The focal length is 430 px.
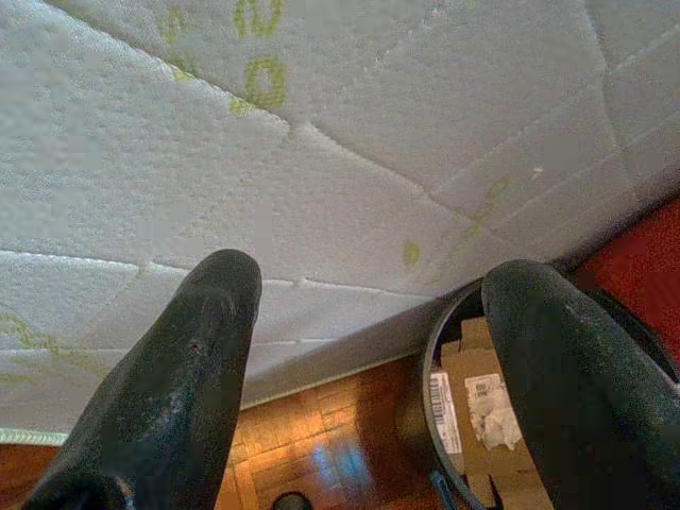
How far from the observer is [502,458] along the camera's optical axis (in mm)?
500

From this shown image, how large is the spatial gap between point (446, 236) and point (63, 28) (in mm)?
245

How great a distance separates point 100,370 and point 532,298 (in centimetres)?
30.9

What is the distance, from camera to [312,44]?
0.130m

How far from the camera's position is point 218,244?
206 millimetres

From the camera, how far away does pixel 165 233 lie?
184mm

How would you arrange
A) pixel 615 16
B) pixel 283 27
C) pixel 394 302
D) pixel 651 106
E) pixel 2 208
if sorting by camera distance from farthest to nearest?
pixel 394 302, pixel 651 106, pixel 615 16, pixel 2 208, pixel 283 27

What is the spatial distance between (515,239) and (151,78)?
31.4 centimetres

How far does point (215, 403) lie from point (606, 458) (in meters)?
0.058

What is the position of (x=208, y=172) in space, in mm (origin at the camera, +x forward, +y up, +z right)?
(161, 30, -50)

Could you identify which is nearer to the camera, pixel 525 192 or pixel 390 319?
pixel 525 192

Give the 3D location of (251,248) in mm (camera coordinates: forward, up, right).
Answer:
(219, 3, -47)

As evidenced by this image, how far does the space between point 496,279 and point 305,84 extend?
0.089 m

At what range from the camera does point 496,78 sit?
0.172 meters

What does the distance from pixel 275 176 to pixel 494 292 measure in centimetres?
10.8

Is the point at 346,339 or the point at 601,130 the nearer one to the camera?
the point at 601,130

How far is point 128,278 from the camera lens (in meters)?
0.207

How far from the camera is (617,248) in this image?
46.7 cm

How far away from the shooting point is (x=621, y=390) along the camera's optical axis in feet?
0.198

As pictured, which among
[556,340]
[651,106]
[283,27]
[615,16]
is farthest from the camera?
[651,106]

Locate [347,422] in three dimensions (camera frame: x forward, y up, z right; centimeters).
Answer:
(66.3, -26.0, 0.6)

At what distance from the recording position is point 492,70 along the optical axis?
0.167 m
